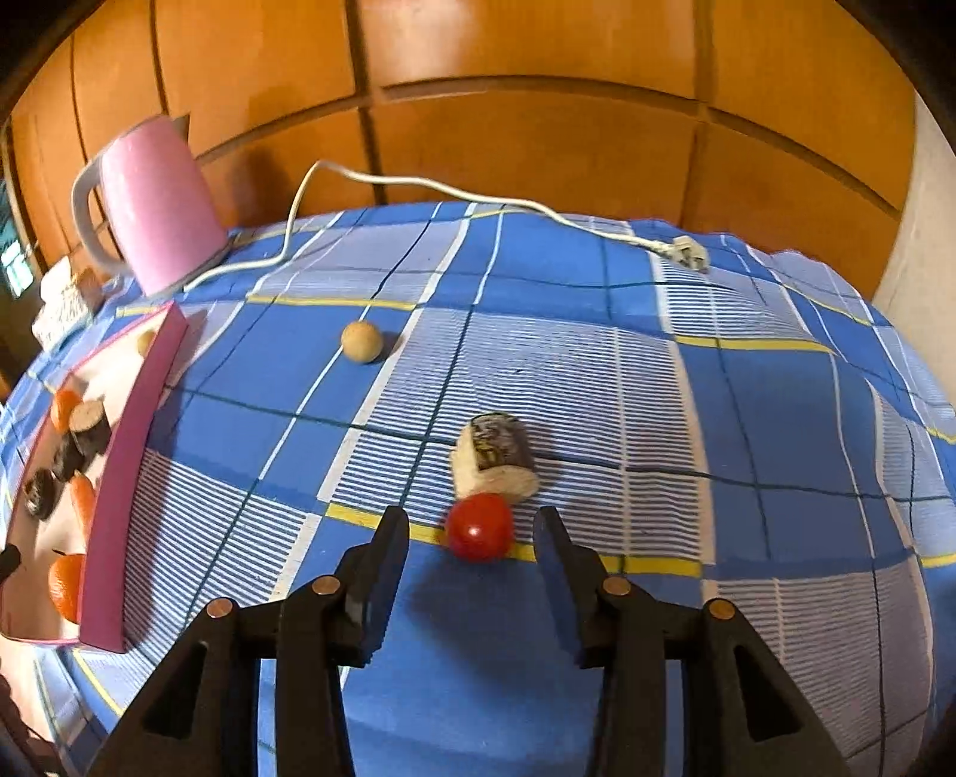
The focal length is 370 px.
the depth at the tan ball (metres)? Round it.
0.20 m
What's the camera's distance to the red cherry tomato (metres)? Round it.
0.12 m
With the gripper opened to 0.05 m, will the red cherry tomato fit between the fingers?
yes
